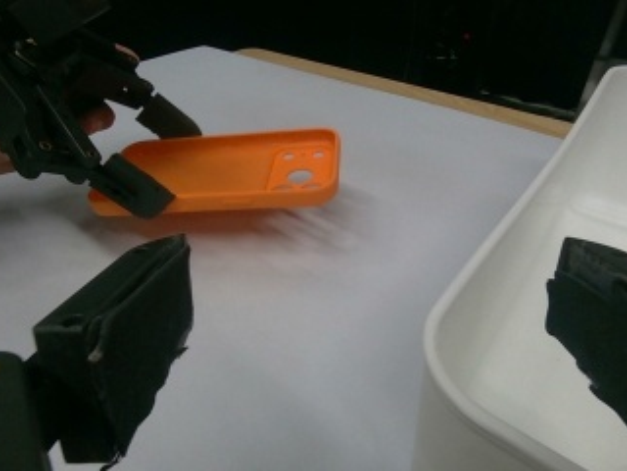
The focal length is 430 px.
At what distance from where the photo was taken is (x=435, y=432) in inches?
3.71

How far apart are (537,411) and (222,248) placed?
0.19 meters

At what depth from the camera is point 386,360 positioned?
0.663 ft

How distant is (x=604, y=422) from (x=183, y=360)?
18.7 centimetres

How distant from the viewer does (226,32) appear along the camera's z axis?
4.799 ft

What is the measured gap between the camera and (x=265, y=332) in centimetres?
21.8

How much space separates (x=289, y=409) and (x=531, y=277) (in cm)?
15.2

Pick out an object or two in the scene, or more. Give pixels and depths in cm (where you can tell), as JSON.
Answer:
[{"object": "tray", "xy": [500, 295]}, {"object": "case", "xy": [236, 171], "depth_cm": 28.2}]

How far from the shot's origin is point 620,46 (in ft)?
4.49

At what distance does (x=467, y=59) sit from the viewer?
1767 millimetres

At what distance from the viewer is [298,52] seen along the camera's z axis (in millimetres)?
1591

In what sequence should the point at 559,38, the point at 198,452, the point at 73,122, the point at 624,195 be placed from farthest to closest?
the point at 559,38, the point at 624,195, the point at 73,122, the point at 198,452

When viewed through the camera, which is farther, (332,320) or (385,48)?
(385,48)

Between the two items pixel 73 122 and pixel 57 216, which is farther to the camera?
pixel 57 216

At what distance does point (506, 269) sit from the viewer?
15.7 cm

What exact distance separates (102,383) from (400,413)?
147 millimetres

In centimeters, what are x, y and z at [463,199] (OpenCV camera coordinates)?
(11.0, -2.7, 31.0)

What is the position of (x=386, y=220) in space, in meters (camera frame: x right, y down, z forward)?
(0.051, -0.010, 0.291)
